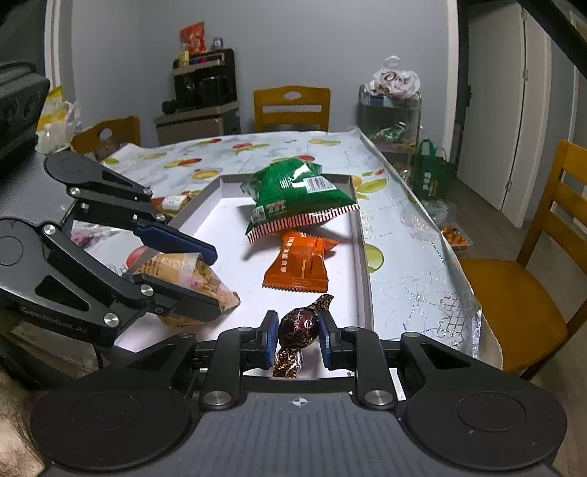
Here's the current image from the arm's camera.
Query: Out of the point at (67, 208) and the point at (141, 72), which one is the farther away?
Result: the point at (141, 72)
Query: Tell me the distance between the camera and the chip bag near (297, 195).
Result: 261mm
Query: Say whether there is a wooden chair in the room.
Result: Yes, there is a wooden chair in the room.
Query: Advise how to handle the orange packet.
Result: Grip it gently to avoid crushing it.
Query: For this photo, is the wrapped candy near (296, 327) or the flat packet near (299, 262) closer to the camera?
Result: the wrapped candy
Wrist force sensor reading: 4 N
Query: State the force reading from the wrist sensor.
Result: 4 N
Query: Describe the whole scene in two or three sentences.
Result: A black gripper reaches over a shallow, light-coloured open box holding several packets, on a table with a fruit-print cloth. Another black robot arm comes in from the left. Wooden chairs, a grey wall and a white door are visible in the background.
